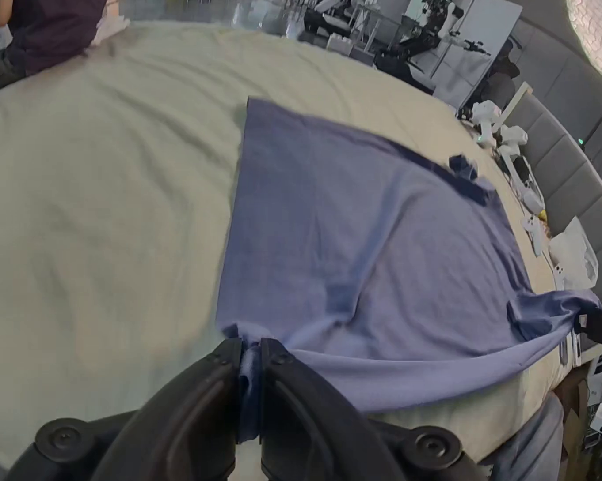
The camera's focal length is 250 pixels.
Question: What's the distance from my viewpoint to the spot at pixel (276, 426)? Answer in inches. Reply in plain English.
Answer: The estimated depth of the spot at pixel (276, 426) from the camera is 2.9 inches.

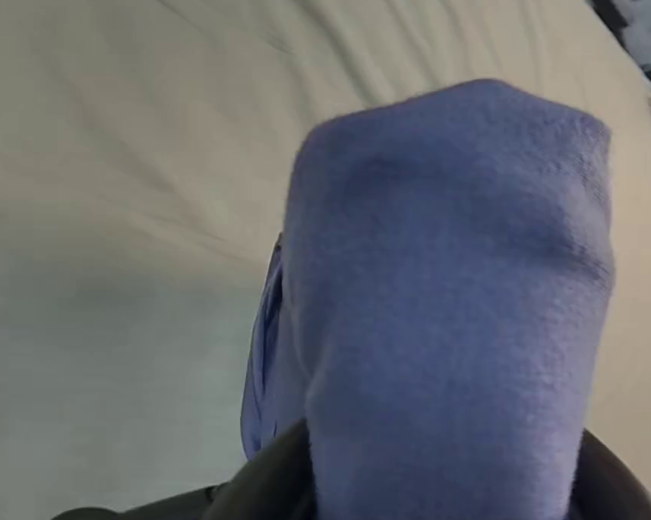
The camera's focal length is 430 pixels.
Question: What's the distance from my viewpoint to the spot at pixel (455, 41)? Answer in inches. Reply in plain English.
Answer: The estimated depth of the spot at pixel (455, 41) from the camera is 16.8 inches.

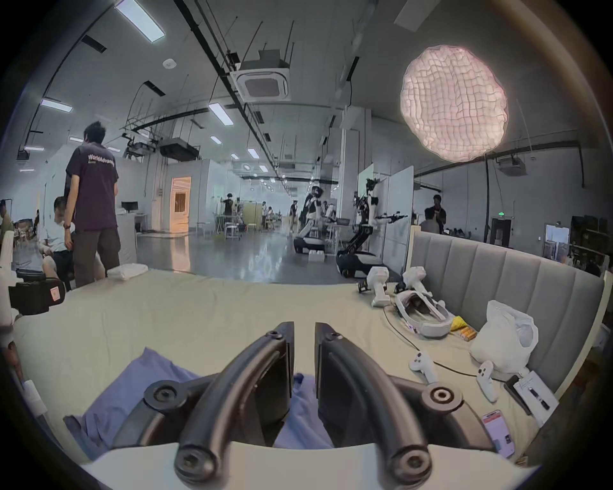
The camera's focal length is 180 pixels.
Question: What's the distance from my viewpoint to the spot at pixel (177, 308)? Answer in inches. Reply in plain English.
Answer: The estimated depth of the spot at pixel (177, 308) from the camera is 23.2 inches.

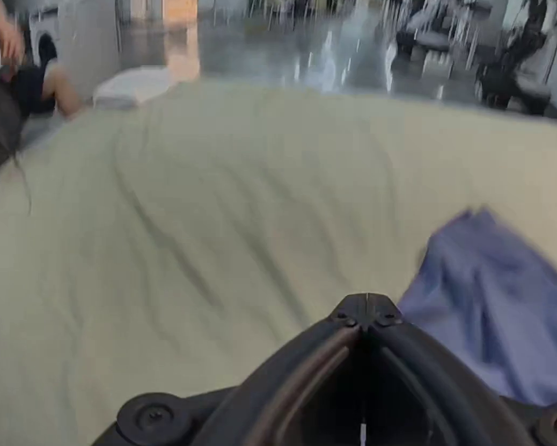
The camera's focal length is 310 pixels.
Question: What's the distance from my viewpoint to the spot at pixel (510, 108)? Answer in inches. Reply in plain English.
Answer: The estimated depth of the spot at pixel (510, 108) from the camera is 73.8 inches.

